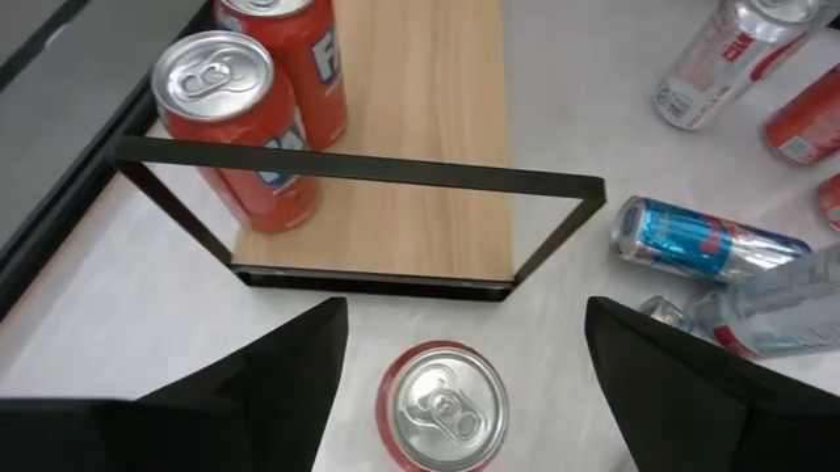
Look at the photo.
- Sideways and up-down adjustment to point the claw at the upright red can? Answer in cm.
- 0.2 cm to the left / 8.0 cm down.
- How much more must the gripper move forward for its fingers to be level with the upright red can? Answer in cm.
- ~5.6 cm.
